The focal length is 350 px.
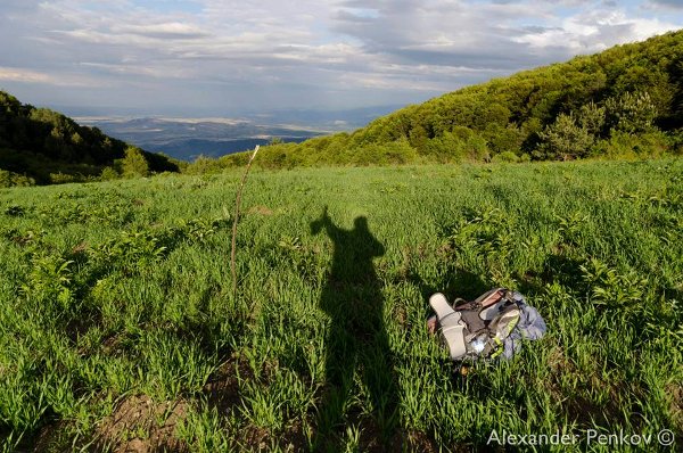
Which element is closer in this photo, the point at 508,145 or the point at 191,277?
the point at 191,277

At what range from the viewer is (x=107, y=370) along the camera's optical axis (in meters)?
2.68

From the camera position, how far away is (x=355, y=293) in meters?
4.16

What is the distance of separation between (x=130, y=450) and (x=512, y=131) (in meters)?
41.0

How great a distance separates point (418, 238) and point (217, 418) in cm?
414

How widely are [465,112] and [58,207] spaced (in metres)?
42.0

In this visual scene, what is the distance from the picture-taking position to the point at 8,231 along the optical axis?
299 inches

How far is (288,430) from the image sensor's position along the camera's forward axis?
239 cm

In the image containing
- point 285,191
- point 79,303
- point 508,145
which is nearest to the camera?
point 79,303

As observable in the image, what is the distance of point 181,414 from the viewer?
2.53m

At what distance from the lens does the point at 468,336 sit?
294 centimetres

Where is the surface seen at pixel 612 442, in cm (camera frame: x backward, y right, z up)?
(-204, 157, -125)

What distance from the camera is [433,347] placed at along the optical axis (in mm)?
2955

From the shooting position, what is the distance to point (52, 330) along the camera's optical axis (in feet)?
11.0

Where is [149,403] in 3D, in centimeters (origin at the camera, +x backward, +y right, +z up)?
(-261, -142, -131)

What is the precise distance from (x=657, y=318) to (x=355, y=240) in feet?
13.3

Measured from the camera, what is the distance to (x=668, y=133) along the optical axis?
23469 mm

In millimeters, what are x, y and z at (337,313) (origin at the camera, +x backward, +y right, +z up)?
(-3652, -41, -901)

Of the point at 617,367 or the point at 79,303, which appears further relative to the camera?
the point at 79,303

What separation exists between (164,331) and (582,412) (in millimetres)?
3508

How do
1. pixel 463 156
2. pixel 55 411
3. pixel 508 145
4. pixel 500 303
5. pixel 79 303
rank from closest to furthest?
pixel 55 411, pixel 500 303, pixel 79 303, pixel 463 156, pixel 508 145

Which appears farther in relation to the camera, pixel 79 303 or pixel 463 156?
pixel 463 156

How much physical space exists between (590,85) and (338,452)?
42134mm
